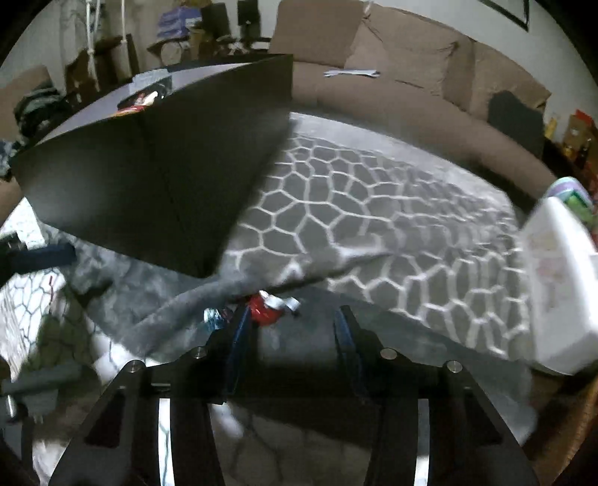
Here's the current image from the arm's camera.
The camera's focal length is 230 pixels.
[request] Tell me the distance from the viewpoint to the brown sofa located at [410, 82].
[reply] around 815 mm
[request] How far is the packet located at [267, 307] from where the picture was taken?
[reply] around 133 mm
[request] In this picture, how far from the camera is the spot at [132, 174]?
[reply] around 85 mm
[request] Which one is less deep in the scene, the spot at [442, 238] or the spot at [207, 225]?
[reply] the spot at [207, 225]
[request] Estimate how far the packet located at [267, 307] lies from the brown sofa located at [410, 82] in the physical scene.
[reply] around 1253 mm
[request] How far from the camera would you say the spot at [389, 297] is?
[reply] around 152 mm
